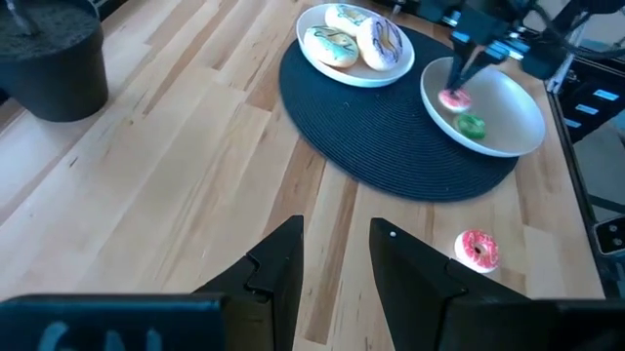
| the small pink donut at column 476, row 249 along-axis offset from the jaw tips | 20.9 centimetres. |
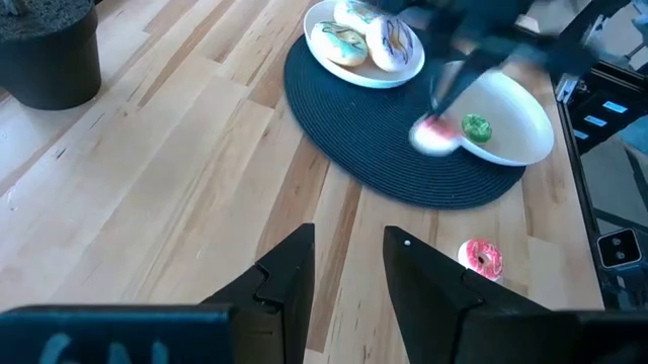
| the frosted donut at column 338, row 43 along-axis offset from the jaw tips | 40.0 centimetres. |
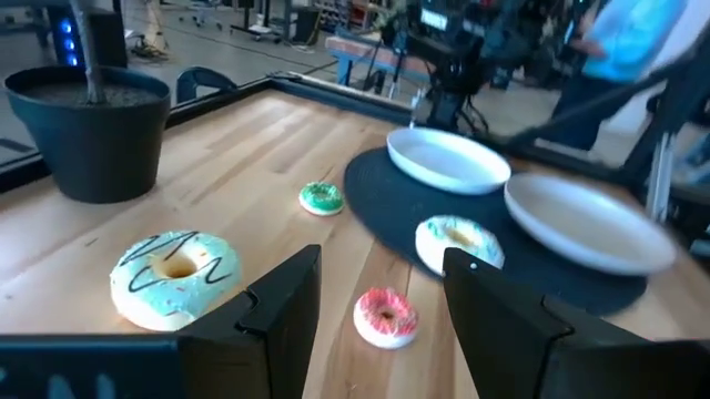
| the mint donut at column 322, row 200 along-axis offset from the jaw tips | 27.0 centimetres. |
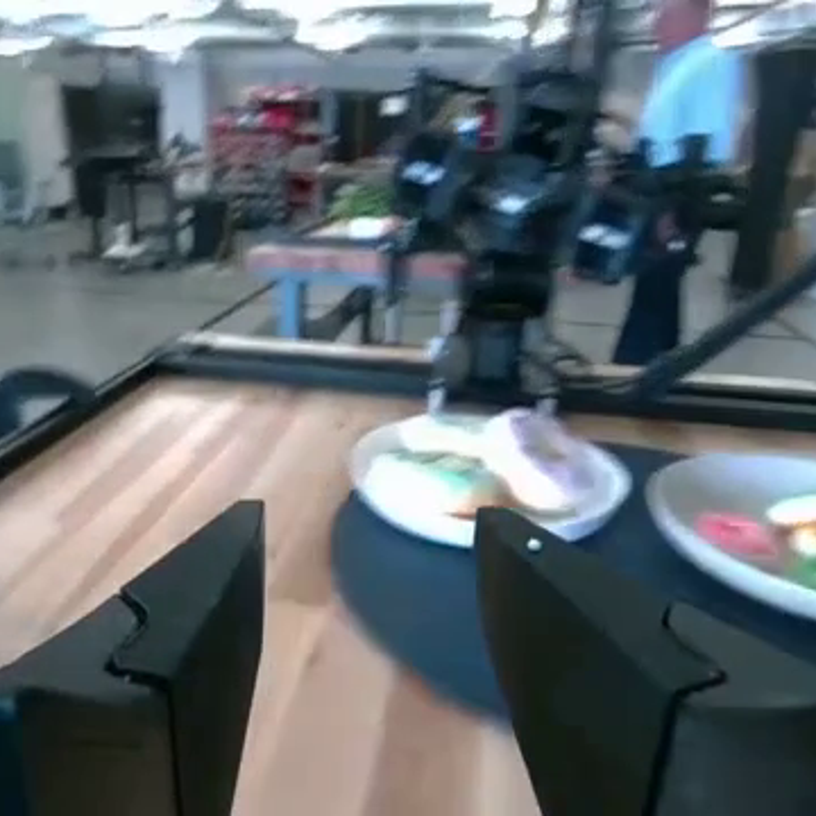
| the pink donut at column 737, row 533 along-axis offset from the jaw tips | 31.5 centimetres. |
